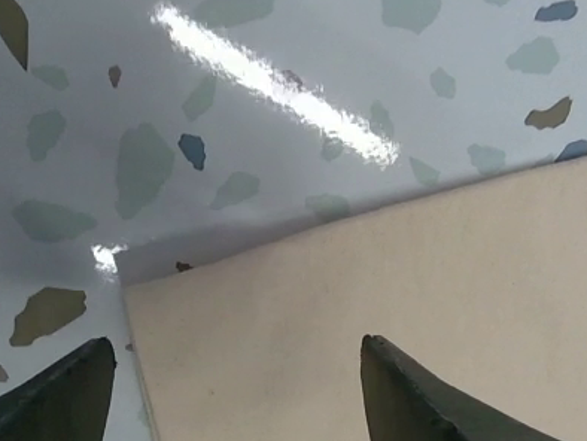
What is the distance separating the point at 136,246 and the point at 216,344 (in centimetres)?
4.4

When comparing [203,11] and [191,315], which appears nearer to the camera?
[203,11]

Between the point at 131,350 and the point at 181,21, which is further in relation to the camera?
the point at 131,350

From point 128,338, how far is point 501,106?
14.1cm

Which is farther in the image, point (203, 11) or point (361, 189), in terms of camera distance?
point (361, 189)

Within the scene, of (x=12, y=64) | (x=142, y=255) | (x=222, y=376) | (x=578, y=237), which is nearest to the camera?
(x=12, y=64)

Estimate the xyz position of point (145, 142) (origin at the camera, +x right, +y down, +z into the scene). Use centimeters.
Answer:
(-4.0, -2.1, 15.5)

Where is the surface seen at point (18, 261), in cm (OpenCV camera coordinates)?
(-7.5, 1.1, 15.4)

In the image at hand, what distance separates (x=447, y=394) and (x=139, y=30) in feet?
0.360

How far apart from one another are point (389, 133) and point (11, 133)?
107 mm

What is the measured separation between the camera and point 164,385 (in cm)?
18.4

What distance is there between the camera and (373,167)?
18.5 centimetres

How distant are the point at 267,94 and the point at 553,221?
0.409ft

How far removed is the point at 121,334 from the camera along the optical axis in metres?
0.174

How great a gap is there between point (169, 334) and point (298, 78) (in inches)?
3.39

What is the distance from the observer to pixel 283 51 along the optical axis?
160 mm

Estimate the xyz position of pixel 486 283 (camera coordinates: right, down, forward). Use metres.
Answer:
(0.073, 0.024, 0.221)

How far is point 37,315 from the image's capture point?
6.37 inches

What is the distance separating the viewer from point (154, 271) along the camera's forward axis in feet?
0.558

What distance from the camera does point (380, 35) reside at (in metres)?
0.169

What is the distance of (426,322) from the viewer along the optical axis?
0.714 feet

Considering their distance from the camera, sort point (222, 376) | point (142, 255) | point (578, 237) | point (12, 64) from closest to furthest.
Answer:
point (12, 64) < point (142, 255) < point (222, 376) < point (578, 237)

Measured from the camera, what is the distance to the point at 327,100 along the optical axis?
6.70 inches
